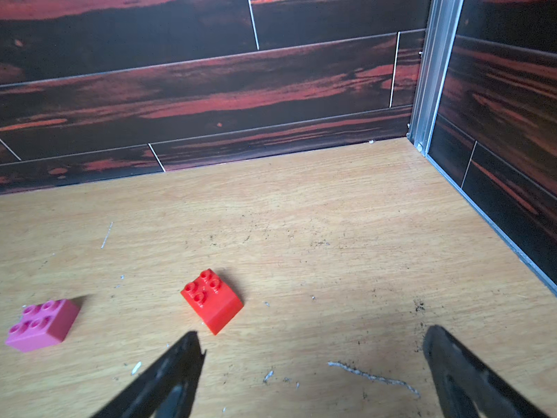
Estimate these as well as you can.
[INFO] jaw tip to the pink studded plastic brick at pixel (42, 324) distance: 26.2 cm
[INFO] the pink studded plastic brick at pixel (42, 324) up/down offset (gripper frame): 9.0 cm down
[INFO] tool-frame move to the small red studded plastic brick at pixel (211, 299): 8.7 cm to the left, 7.5 cm down and 9.0 cm forward
